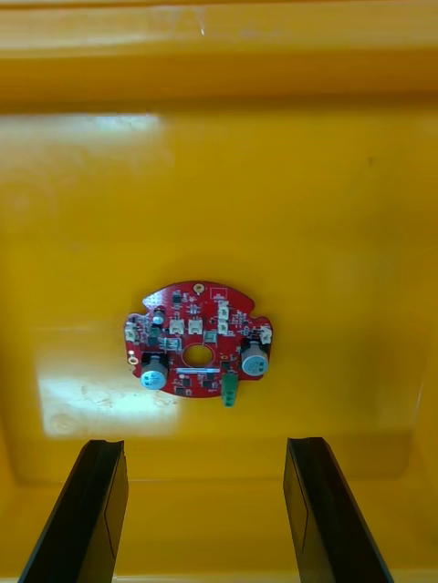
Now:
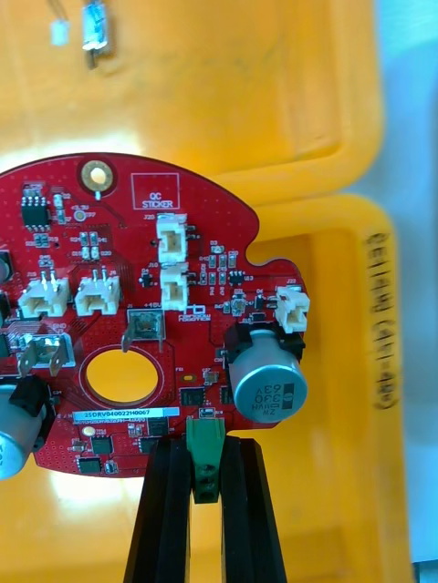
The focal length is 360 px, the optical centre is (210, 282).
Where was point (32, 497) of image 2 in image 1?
[101, 363]
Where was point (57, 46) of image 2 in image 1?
out of view
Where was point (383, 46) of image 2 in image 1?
out of view
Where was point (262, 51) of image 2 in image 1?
out of view
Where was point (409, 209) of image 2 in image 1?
out of view
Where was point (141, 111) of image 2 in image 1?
out of view
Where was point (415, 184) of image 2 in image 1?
out of view
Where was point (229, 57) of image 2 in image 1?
out of view
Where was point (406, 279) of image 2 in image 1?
out of view
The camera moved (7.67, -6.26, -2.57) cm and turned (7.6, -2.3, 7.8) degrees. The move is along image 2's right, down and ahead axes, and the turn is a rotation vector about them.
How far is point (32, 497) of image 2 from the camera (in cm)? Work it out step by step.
Same point in image 1: (101, 363)
Lens distortion: small
Corrected for the turn = (101, 363) rotated by (-7.6, 2.3, -7.8) degrees = (128, 427)
Parallax in x = 128 - 32 = 96 px
Pixels from centre = 128 - 210 = -82 px
Depth = (focal length × move right - pixels from centre × move ahead) / parallax = (360 × 7.67 - (-82) × (-2.57)) / 96 = (2761.2 - 210.74) / 96 = 2550.46 / 96 = 26.6 cm
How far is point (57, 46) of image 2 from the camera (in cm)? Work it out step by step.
Same point in image 1: out of view, so can't triangulate
Depth ≈ 19.8 cm
